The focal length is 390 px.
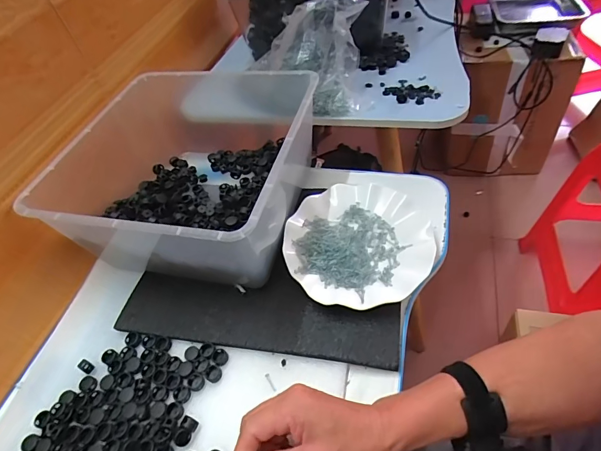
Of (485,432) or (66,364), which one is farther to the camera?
(66,364)

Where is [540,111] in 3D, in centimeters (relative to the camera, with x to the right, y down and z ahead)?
(70.5, -33.4, 110.9)

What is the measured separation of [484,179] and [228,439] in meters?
1.29

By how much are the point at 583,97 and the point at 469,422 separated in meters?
1.54

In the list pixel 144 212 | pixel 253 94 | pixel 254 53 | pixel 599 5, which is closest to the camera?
pixel 144 212

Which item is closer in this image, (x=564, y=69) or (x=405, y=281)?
(x=405, y=281)

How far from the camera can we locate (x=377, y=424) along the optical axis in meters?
0.34

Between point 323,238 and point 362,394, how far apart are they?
0.610 feet

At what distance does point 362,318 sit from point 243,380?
5.83 inches

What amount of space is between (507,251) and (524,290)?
0.13 metres

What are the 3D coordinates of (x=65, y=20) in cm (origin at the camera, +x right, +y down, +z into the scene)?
(-29.9, -26.2, 48.6)

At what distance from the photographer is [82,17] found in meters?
0.51

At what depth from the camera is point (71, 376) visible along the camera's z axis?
459 millimetres

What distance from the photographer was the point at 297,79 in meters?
0.56

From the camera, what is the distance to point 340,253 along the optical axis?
1.591 feet

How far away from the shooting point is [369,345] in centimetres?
42.6

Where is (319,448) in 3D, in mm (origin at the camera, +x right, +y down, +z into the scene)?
(15, 176, 316)

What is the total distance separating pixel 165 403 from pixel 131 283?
17.3 cm

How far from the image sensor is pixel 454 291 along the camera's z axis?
4.089 ft

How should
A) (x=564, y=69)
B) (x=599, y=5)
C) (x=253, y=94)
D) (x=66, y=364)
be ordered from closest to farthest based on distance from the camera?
(x=66, y=364) → (x=253, y=94) → (x=564, y=69) → (x=599, y=5)

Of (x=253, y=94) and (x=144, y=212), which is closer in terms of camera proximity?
(x=144, y=212)

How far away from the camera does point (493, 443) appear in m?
0.35

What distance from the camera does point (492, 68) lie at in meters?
1.09
